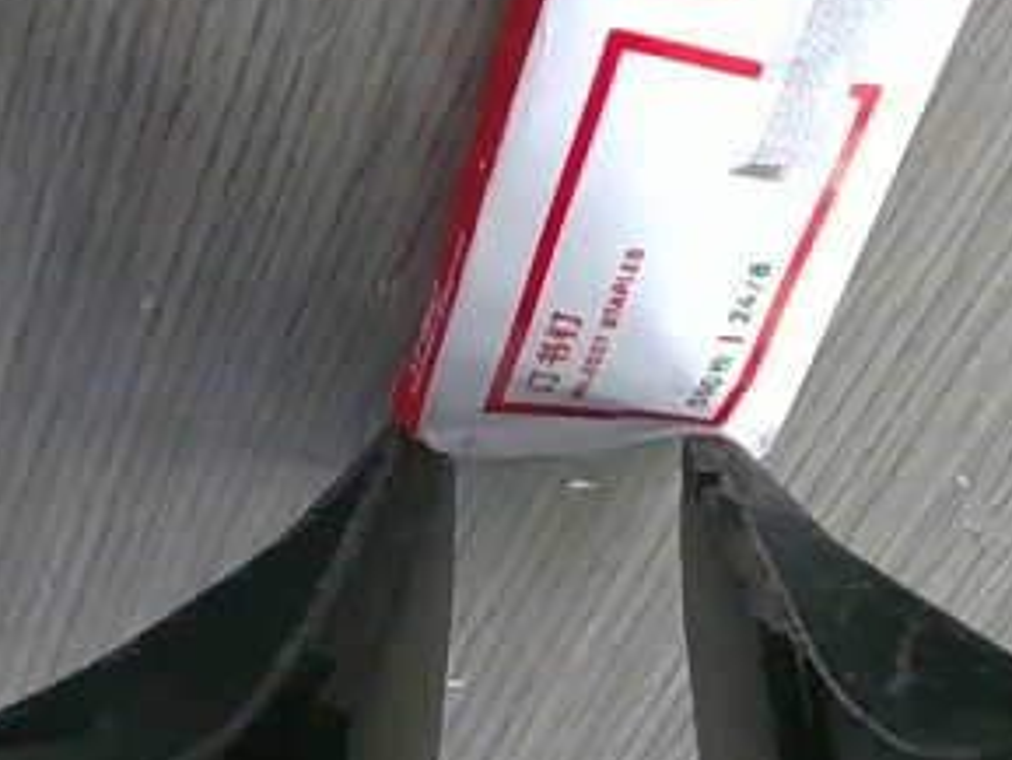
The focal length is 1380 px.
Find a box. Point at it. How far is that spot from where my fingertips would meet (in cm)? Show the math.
Where the fingertips would meet: at (560, 456), depth ≈ 14.9 cm
Box: at (660, 141), depth ≈ 12.4 cm
Forward = object depth - fingertip depth = 12.4 - 14.9 = -2.5 cm
Right of the fingertips ≈ 1.0 cm
Down from the fingertips ≈ -3.1 cm
Total distance = √(forward² + right² + down²) = √((-2.5)² + 1.0² + (-3.1)²) = 4.1 cm
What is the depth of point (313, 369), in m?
0.143
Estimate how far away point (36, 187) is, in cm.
12.6
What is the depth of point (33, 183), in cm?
12.5
